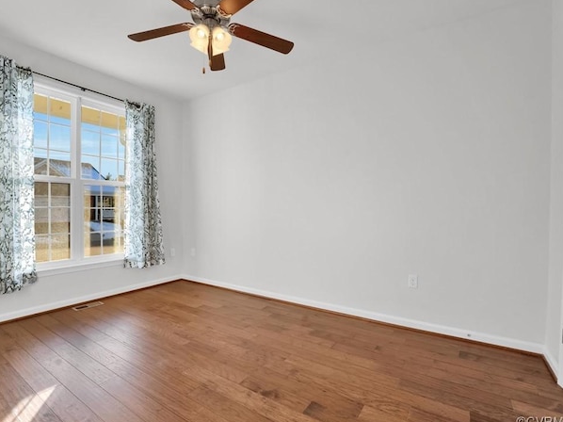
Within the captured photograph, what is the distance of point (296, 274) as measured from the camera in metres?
3.42

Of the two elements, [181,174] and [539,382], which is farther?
[181,174]

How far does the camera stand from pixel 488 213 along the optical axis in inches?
94.3

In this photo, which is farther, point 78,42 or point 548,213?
point 78,42

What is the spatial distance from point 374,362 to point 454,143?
1.93 metres

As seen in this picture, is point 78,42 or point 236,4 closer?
point 236,4

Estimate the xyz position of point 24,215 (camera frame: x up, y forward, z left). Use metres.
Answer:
(-0.04, 2.87, 2.58)

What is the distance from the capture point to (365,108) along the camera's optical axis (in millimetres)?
2939

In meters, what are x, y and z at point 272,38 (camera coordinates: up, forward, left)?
(1.25, 2.07, 0.06)

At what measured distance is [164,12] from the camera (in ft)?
7.87

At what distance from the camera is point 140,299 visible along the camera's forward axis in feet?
11.8

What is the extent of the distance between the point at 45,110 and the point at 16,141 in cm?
58

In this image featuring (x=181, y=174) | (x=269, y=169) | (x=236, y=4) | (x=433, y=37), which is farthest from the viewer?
(x=181, y=174)

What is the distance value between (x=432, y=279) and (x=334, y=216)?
1102 millimetres

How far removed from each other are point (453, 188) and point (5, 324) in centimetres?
436

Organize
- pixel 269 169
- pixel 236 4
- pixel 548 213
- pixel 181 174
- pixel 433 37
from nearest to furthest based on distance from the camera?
pixel 236 4 < pixel 548 213 < pixel 433 37 < pixel 269 169 < pixel 181 174

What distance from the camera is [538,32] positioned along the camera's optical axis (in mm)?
2206

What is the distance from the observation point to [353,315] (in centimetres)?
302

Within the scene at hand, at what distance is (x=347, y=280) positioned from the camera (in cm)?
307

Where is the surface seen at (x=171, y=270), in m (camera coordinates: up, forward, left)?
(-0.92, 4.45, 1.70)

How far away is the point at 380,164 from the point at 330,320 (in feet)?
5.42

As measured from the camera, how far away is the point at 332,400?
1708 millimetres

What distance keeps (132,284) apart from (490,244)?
4136mm
